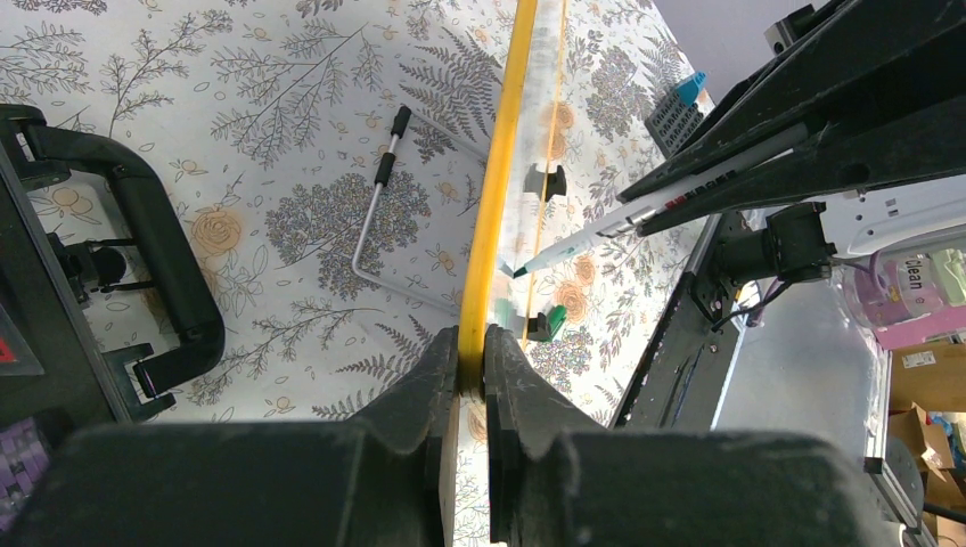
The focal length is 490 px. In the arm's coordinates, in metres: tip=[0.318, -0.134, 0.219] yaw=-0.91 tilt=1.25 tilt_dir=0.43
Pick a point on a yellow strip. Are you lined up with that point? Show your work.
Yellow strip: pixel (512, 97)
Spot straight below the gripper: (298, 388)
Error right in the image ≈ -0.008 m (as if seen from straight overhead; perspective puts the point's pixel right of the landing spot)
Error up in the image ≈ 0.066 m
Image right, in the arm's axes = (cos(yaw), sin(yaw)) = (cos(-0.91), sin(-0.91)) = (0.614, -0.790)
Image up, in the arm's axes = (-sin(yaw), cos(yaw)) = (0.790, 0.614)
Move = error right × image right + error up × image up = -0.008 × (0.614, -0.790) + 0.066 × (0.790, 0.614) = (0.047, 0.047) m
Target = tip + move = (0.318, -0.134) + (0.047, 0.047) = (0.365, -0.087) m
Length of the move = √(0.047² + 0.047²) = 0.066 m
Lined up (within 0.02 m)? 0.066 ≥ 0.02, so no
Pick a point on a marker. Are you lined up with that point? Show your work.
Marker: pixel (619, 222)
Spot straight below the gripper: (298, 388)
Error right in the image ≈ 0.066 m
Error up in the image ≈ 0.054 m
Image right, in the arm's axes = (cos(yaw), sin(yaw)) = (cos(-0.91), sin(-0.91)) = (0.614, -0.790)
Image up, in the arm's axes = (-sin(yaw), cos(yaw)) = (0.790, 0.614)
Move = error right × image right + error up × image up = 0.066 × (0.614, -0.790) + 0.054 × (0.790, 0.614) = (0.083, -0.019) m
Target = tip + move = (0.318, -0.134) + (0.083, -0.019) = (0.401, -0.153) m
Length of the move = √(0.083² + (-0.019)²) = 0.085 m
Lined up (within 0.02 m)? 0.085 ≥ 0.02, so no
